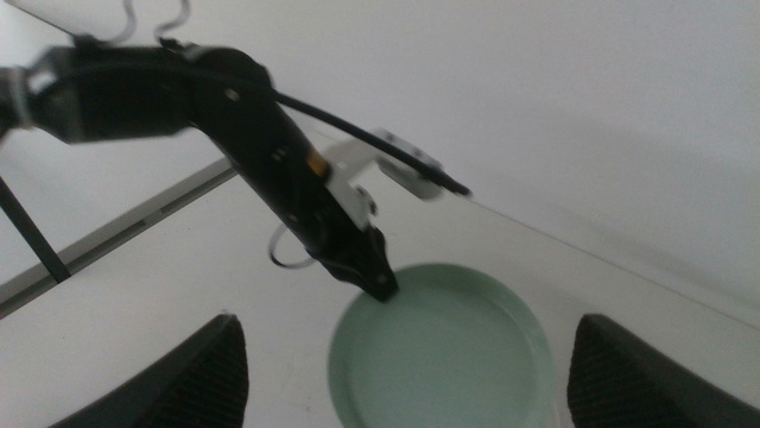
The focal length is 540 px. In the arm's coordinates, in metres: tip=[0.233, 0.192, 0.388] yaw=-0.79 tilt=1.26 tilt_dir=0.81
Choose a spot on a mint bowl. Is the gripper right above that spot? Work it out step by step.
Mint bowl: pixel (445, 350)
Spot straight below the gripper: below the image
Offset right in the image ≈ 0.031 m
Offset up in the image ≈ 0.226 m
Image right, in the arm's axes = (cos(yaw), sin(yaw)) = (cos(-0.79), sin(-0.79)) = (0.704, -0.710)
Image up, in the arm's axes = (-sin(yaw), cos(yaw)) = (0.710, 0.704)
Move = offset right · image right + offset up · image up = 0.031 · (0.704, -0.710) + 0.226 · (0.710, 0.704) = (0.182, 0.137) m
Goal = tip + move = (0.233, 0.192) + (0.182, 0.137) = (0.415, 0.329) m
Distance to move = √(0.182² + 0.137²) = 0.228 m
Lined up (within 0.02 m)? 0.228 ≥ 0.02, so no
